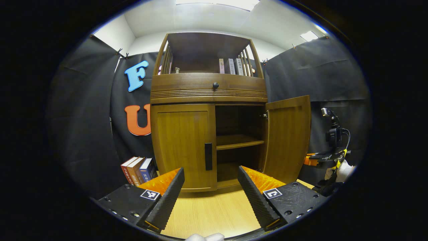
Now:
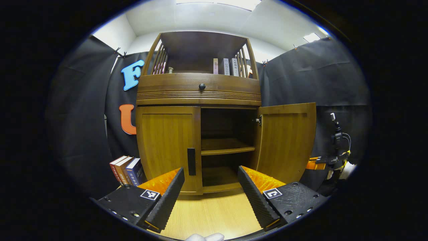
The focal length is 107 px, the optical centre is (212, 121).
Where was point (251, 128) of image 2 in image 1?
[259, 123]
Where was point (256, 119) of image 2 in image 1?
[264, 114]
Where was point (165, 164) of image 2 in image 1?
[181, 161]
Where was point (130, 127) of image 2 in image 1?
[137, 128]
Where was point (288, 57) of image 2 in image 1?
[287, 55]
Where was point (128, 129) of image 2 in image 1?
[135, 130]
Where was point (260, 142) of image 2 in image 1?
[268, 135]
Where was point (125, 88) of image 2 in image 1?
[130, 89]
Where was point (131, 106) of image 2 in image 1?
[138, 107]
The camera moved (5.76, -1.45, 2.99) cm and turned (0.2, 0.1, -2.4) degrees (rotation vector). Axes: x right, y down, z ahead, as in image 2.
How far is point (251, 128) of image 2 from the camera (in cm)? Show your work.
Match in image 1: (259, 123)
Lens distortion: small
Corrected for the turn = (259, 123) rotated by (-0.2, -0.1, 2.4) degrees = (259, 125)
Parallax in x = 259 − 251 = 8 px, too small to triangulate
Depth ≈ 50.3 cm
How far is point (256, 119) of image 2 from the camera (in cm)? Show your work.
Match in image 1: (264, 114)
Lens distortion: too large to triangulate
Depth ≈ 43.9 cm
